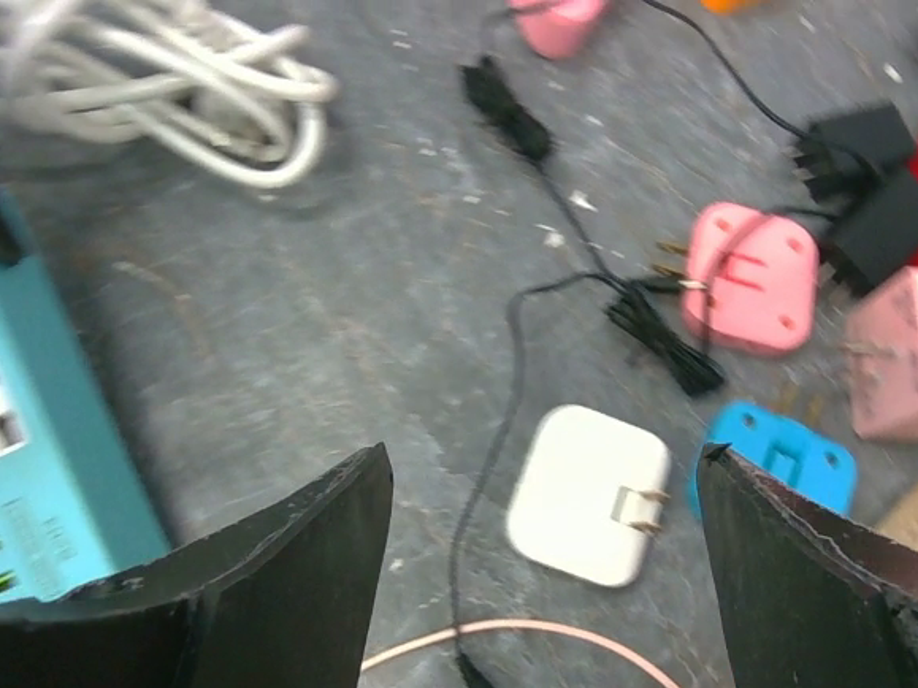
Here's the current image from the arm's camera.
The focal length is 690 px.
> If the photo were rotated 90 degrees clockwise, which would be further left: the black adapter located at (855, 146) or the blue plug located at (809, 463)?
the blue plug
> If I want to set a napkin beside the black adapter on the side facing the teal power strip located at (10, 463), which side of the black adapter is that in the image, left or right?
left
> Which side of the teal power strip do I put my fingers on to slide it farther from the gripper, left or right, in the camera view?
right
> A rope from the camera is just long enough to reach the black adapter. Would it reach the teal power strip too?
yes
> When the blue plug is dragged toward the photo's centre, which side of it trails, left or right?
right
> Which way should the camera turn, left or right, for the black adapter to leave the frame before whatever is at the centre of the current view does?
left
